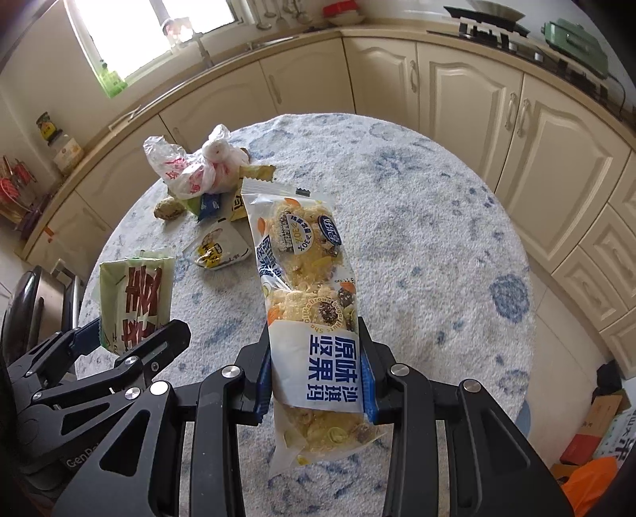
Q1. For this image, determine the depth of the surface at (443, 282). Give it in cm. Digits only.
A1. 16.0

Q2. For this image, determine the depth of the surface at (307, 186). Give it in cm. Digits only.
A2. 24.7

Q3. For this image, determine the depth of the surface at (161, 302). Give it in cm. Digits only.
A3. 12.1

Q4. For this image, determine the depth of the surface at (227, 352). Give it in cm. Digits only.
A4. 16.9

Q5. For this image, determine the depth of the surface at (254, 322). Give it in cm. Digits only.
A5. 17.9

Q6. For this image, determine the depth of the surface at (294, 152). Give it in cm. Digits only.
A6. 29.1

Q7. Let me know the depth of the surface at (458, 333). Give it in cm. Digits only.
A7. 13.9

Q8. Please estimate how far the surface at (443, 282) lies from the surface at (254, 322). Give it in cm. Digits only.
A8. 14.4

